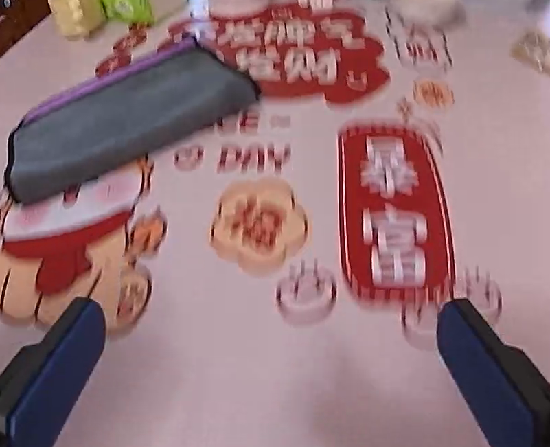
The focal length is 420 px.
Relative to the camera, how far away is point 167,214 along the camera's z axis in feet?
1.24

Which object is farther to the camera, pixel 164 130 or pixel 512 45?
pixel 512 45

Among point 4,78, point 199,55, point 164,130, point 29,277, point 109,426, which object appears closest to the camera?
point 109,426

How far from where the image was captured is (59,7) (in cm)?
59.3

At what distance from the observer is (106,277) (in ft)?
1.11

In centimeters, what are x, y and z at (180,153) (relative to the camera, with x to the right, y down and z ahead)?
(-9.9, -7.2, 42.5)

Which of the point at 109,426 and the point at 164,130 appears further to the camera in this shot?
the point at 164,130

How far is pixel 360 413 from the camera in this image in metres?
0.26

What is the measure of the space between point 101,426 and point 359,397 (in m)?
0.18

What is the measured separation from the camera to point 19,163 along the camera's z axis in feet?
1.33

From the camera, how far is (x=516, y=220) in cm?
34.0

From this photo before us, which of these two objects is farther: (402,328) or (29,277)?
(29,277)

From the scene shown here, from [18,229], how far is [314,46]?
0.44 m

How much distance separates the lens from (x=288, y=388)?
0.898ft

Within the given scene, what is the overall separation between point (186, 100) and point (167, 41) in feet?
0.69

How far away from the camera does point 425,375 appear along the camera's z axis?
269mm

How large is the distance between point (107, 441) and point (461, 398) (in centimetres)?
24.7

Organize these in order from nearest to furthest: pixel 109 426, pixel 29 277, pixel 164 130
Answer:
pixel 109 426 → pixel 29 277 → pixel 164 130

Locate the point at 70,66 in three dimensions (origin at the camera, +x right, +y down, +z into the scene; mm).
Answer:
(-328, -244, 579)

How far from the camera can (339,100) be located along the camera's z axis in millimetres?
463

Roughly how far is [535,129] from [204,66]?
41.4 centimetres

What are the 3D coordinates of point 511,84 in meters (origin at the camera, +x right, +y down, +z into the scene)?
(0.312, -0.174, 0.466)

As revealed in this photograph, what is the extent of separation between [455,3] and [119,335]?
1.975 feet
